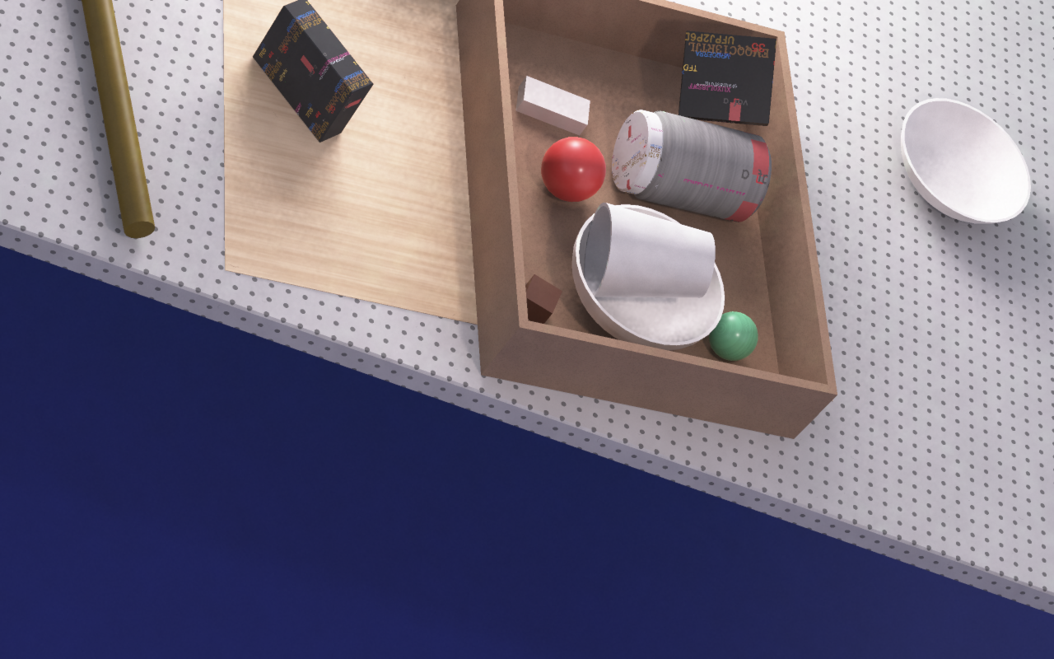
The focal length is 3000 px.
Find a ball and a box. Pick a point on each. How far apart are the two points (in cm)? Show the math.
Ball: pixel (573, 169), depth ≈ 259.7 cm
Box: pixel (727, 78), depth ≈ 266.6 cm
Offset across the image ≈ 16.1 cm
Depth offset = 266.6 − 259.7 = 6.9 cm
Total distance = √(offset across the image² + depth offset²) = √(16.1² + 6.9²) = 17.5 cm
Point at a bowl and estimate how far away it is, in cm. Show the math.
Pixel: (963, 162)
Opposite edges: (910, 110), (1016, 216)
Apparent size = √((1016 − 910)² + (216 − 110)²) = 150 px
True size ≈ 14.2 cm
Depth = focal length × true size / apparent size = 3000 × 14.2 / 150 = 284.0 cm
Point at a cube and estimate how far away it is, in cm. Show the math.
Pixel: (541, 299)
Opposite edges: (528, 320), (547, 282)
Apparent size = √((547 − 528)² + (320 − 282)²) = 42 px
True size ≈ 3.6 cm
Depth = focal length × true size / apparent size = 3000 × 3.6 / 42 = 257.1 cm
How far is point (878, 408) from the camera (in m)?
2.676
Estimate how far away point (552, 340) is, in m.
2.458
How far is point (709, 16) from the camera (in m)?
2.744
